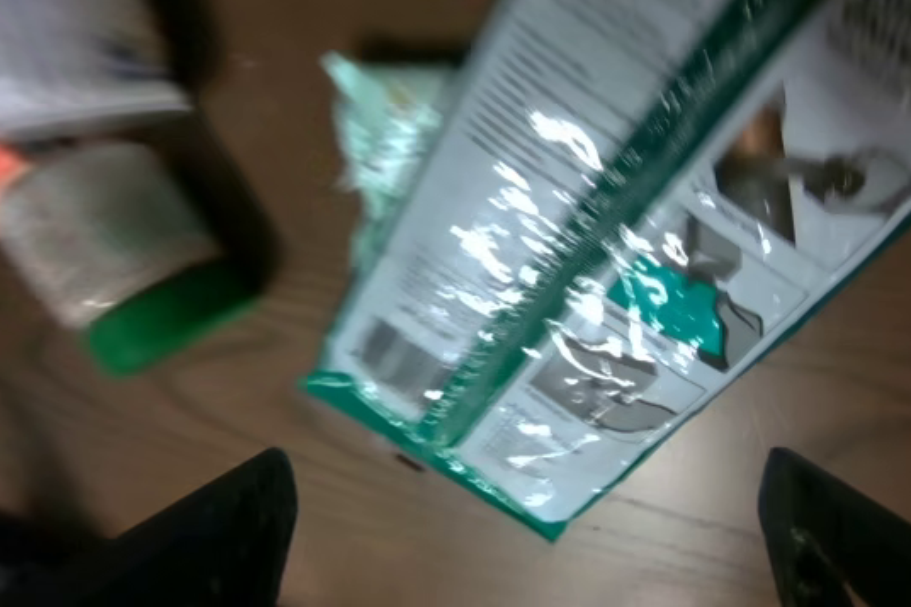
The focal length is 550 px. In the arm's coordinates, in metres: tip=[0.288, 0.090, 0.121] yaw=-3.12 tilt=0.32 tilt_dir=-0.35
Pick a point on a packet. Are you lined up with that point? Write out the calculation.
Packet: at (697, 147)
Going straight down, the gripper lands at: (609, 315)
Error right in the image ≈ 0.023 m
Error up in the image ≈ 0.056 m
Image right, in the arm's axes = (cos(yaw), sin(yaw)) = (cos(-3.12), sin(-3.12)) = (-1.000, -0.022)
Image up, in the arm's axes = (-sin(yaw), cos(yaw)) = (0.022, -1.000)
Move = error right × image right + error up × image up = 0.023 × (-1.000, -0.022) + 0.056 × (0.022, -1.000) = (-0.022, -0.057) m
New position = tip + move = (0.288, 0.090) + (-0.022, -0.057) = (0.266, 0.033) m
Distance to move = √((-0.022)² + (-0.057)²) = 0.061 m
Lined up (within 0.02 m)? 0.061 ≥ 0.02, so no
